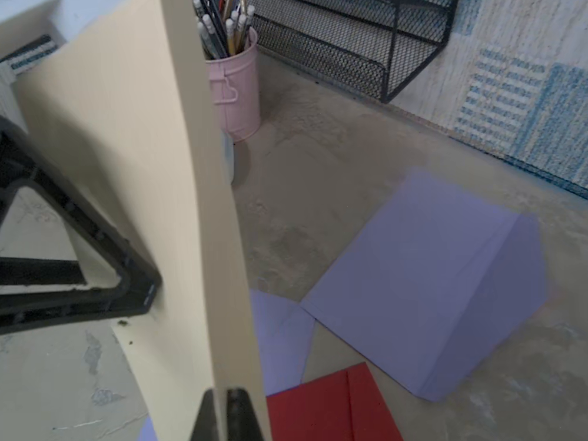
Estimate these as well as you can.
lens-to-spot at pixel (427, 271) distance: 41 centimeters
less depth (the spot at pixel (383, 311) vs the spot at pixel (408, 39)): the spot at pixel (383, 311)
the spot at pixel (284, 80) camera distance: 63 centimeters
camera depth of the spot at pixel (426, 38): 51 centimeters
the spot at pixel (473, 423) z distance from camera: 33 centimeters
